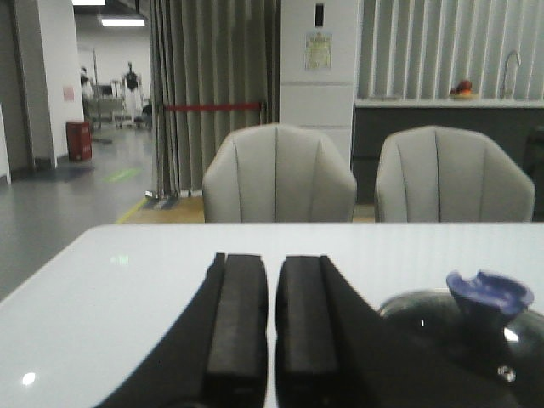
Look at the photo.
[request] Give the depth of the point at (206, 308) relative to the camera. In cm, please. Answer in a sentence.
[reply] The point at (206, 308) has a depth from the camera of 8.8 cm.
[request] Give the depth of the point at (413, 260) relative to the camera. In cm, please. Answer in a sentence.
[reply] The point at (413, 260) has a depth from the camera of 72.0 cm.
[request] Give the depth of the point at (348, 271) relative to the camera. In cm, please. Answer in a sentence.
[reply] The point at (348, 271) has a depth from the camera of 67.1 cm.
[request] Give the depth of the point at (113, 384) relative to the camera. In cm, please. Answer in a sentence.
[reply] The point at (113, 384) has a depth from the camera of 42.1 cm.
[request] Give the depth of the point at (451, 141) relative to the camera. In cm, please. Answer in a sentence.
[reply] The point at (451, 141) has a depth from the camera of 136.8 cm.
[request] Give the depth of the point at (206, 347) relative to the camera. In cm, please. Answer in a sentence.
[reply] The point at (206, 347) has a depth from the camera of 7.7 cm.
